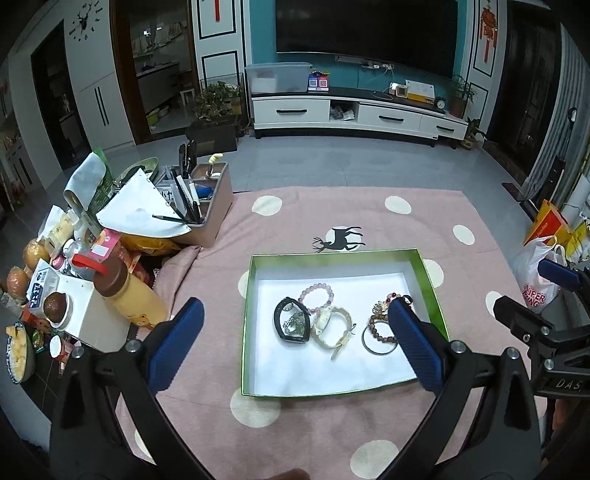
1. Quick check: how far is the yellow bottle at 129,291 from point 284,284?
25.8 cm
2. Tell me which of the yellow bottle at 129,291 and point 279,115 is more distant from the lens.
point 279,115
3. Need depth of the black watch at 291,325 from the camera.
33.8 cm
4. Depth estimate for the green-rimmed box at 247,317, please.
28.1 cm
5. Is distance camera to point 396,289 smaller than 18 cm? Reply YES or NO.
NO
